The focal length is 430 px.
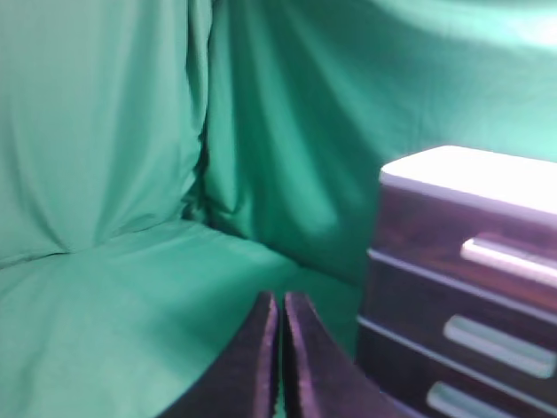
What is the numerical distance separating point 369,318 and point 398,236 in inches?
4.89

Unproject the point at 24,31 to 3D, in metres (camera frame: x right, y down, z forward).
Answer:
(-0.411, -0.287, 0.703)

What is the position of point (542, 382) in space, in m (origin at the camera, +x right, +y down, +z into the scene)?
(0.263, 0.173, 0.441)

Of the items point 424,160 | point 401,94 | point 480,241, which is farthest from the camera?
point 401,94

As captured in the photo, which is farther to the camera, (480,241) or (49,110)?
(49,110)

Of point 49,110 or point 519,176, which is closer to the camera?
point 519,176

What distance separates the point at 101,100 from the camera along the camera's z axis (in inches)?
32.95

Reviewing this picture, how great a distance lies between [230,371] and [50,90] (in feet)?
2.703

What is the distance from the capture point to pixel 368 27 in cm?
69.6

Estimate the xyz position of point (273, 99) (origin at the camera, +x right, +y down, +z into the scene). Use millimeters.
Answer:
(-10, -218, 862)

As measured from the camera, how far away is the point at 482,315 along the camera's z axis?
1.514 ft

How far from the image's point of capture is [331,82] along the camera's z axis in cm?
77.2

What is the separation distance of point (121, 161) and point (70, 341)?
391mm

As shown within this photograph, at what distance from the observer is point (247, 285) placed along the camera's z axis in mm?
839

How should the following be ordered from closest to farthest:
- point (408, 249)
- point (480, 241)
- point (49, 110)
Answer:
point (480, 241), point (408, 249), point (49, 110)

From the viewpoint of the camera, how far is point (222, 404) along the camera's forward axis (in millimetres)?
68

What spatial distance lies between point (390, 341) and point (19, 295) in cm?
63.0

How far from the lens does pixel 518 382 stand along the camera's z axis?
1.496 ft

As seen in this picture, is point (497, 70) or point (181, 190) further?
point (181, 190)

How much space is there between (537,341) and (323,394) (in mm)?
450

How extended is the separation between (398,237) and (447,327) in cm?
10.7

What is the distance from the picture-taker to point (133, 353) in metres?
0.647

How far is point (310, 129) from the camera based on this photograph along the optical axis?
833 millimetres
